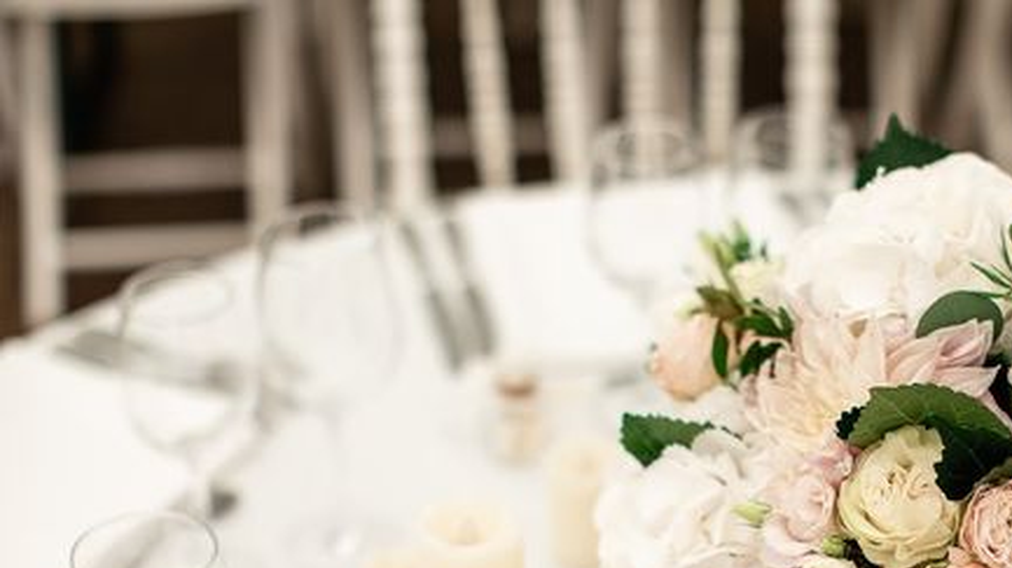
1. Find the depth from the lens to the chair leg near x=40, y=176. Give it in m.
~2.88 m.
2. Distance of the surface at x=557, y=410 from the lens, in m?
~1.77 m.
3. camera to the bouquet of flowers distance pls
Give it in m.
~1.23 m.
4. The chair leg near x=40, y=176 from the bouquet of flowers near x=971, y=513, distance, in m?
~1.86 m.
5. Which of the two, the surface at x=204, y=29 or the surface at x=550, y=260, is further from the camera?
The surface at x=204, y=29.
